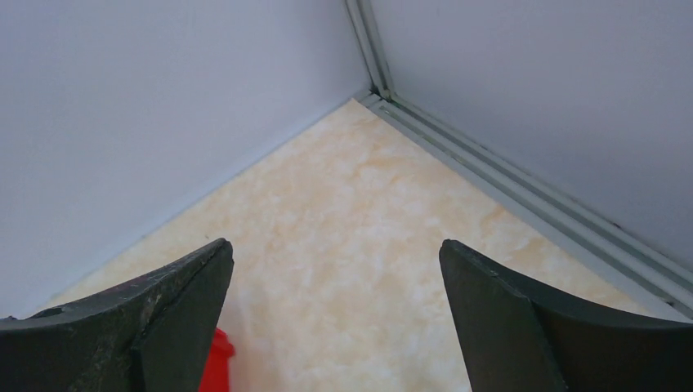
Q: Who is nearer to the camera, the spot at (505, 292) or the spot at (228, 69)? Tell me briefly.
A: Going with the spot at (505, 292).
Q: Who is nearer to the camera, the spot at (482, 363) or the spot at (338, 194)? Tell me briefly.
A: Going with the spot at (482, 363).
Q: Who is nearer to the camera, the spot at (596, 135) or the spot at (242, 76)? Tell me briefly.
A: Going with the spot at (596, 135).
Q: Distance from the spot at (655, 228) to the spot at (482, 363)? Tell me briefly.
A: It comes to 31.0 cm.
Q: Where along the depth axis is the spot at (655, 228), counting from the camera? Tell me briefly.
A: The camera is 31.0 cm from the spot at (655, 228).
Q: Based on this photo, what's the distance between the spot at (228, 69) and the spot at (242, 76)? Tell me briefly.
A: My estimate is 2.2 cm.
